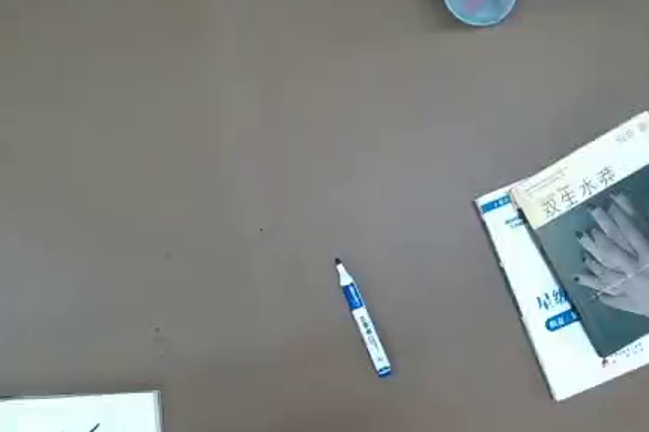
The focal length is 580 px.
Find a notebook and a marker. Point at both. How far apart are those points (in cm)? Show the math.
Notebook: at (628, 245), depth: about 61.4 cm
Marker: at (353, 297), depth: about 61.8 cm
Difference in the image plane: about 29.6 cm
Depth difference = 61.8 - 61.4 = 0.4 cm
Total distance = sqrt(difference in the image plane^2 + depth difference^2) = sqrt(29.6^2 + 0.4^2) = 29.6 cm
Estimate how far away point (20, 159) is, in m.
0.609
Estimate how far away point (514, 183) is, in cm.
61.8
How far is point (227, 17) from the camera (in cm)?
60.9
